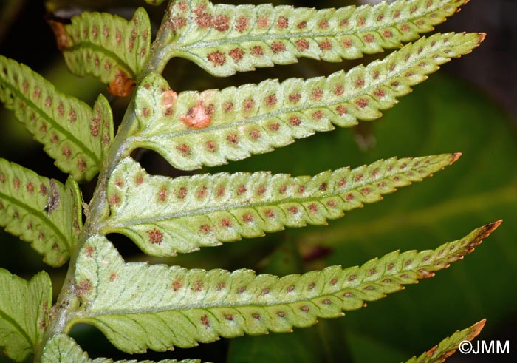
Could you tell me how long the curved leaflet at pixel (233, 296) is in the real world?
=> 4.6 centimeters
